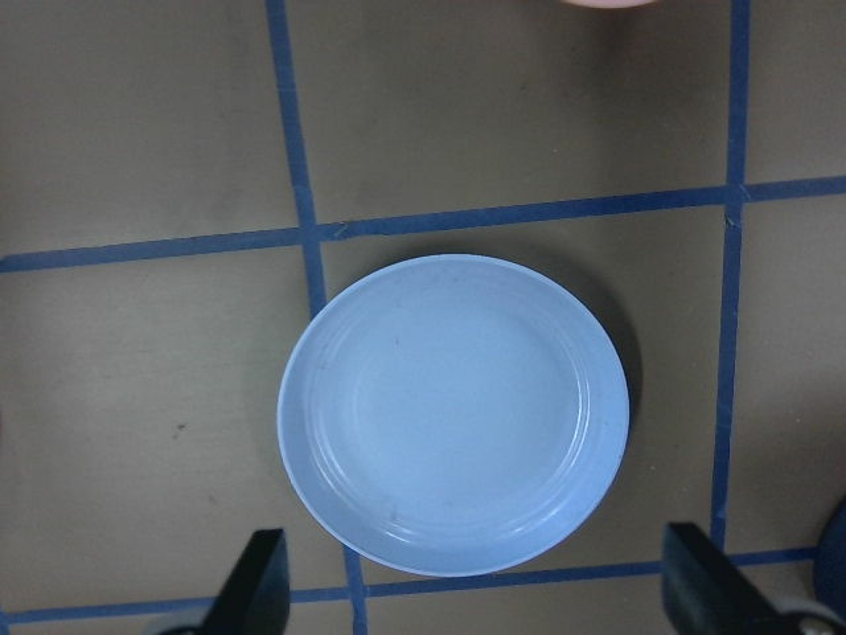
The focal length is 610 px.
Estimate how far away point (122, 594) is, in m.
0.409
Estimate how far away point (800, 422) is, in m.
0.377
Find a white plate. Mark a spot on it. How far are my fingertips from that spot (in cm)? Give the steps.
Where the fingertips would meet: pixel (470, 539), depth ~ 16.0 cm
White plate: pixel (454, 417), depth ~ 37.3 cm
Ahead = object depth - fingertip depth = 37.3 - 16.0 = 21.3 cm
Right of the fingertips ~ 0.5 cm
Down from the fingertips ~ 0.3 cm
Straight-line distance = sqrt(ahead**2 + right**2 + down**2) = sqrt(21.3**2 + 0.5**2 + 0.3**2) = 21.3 cm
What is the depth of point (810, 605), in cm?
41.2
